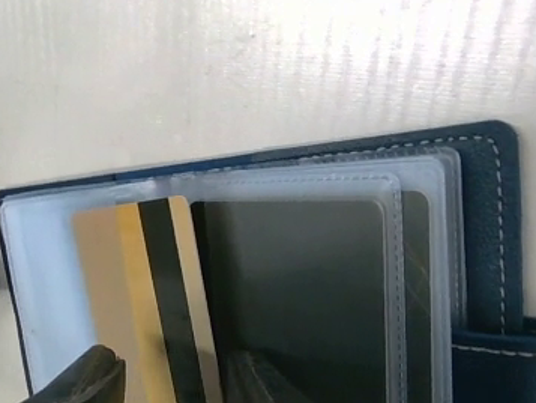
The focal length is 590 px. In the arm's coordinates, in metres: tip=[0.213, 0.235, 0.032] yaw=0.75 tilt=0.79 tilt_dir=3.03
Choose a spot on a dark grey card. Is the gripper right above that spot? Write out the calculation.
Dark grey card: at (301, 307)
Where the gripper would land: (185, 354)
Offset right in the picture ≈ 0.028 m
Offset up in the picture ≈ 0.017 m
Picture right, in the arm's axes = (cos(yaw), sin(yaw)) = (cos(0.75), sin(0.75)) = (0.732, 0.682)
Picture up, in the arm's axes = (-sin(yaw), cos(yaw)) = (-0.682, 0.732)
Move = offset right * picture right + offset up * picture up = 0.028 * (0.732, 0.682) + 0.017 * (-0.682, 0.732) = (0.009, 0.032) m
Target = tip + move = (0.213, 0.235) + (0.009, 0.032) = (0.222, 0.267) m
Distance to move = sqrt(0.009^2 + 0.032^2) = 0.033 m
Lined up (within 0.02 m)? 0.033 >= 0.02, so no
